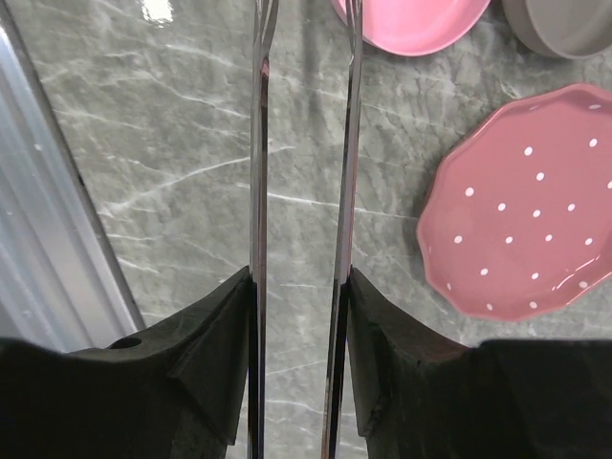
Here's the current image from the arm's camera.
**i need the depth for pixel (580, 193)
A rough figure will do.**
0.30 metres

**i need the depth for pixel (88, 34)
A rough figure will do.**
0.22 metres

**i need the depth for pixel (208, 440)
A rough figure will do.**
0.09 metres

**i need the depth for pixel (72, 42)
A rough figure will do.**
0.22 metres

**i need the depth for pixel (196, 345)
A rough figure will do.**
0.08 metres

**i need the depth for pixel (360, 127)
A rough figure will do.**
0.26 metres

